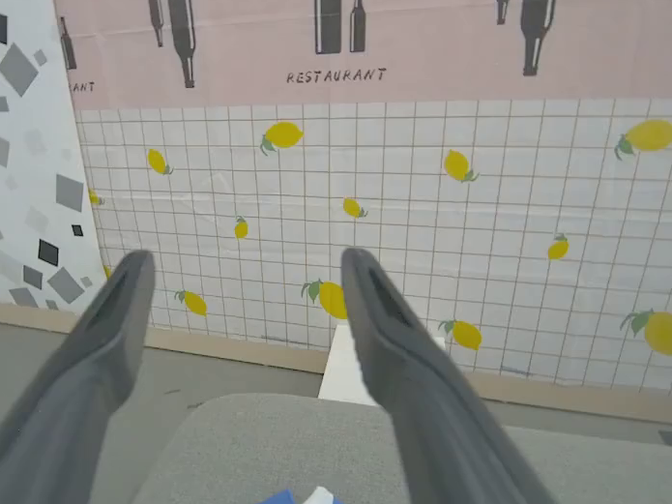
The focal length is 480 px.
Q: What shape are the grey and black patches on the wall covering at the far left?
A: They are four-sided, like squares, and many are tilted.
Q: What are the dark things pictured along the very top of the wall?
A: They are pictures of bottles, shown upside down.
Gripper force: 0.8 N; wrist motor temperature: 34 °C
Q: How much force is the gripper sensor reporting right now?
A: The gripper sensor is reporting a force of 0.8 N.
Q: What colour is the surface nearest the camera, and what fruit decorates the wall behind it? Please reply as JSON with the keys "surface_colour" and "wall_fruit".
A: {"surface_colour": "grey", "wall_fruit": "lemons"}
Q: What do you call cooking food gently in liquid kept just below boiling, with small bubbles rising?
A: Simmering
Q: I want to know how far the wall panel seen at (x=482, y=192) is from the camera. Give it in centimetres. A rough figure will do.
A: 89
